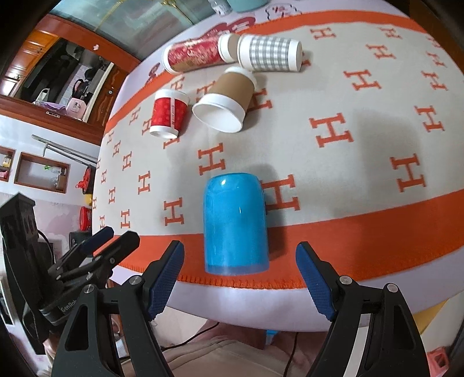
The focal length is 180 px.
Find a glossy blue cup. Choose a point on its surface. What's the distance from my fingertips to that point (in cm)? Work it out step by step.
Where the fingertips would meet: at (241, 248), depth ≈ 12.9 cm
Glossy blue cup: at (234, 210), depth ≈ 17.7 cm
Forward = object depth - fingertip depth = 17.7 - 12.9 = 4.8 cm
Right of the fingertips ≈ -0.7 cm
Down from the fingertips ≈ -2.6 cm
Total distance = √(forward² + right² + down²) = √(4.8² + (-0.7)² + (-2.6)²) = 5.5 cm
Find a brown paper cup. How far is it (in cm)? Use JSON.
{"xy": [229, 93], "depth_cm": 20.0}
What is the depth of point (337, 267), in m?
0.172
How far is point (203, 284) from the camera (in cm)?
24.6
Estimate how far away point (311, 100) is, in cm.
20.9
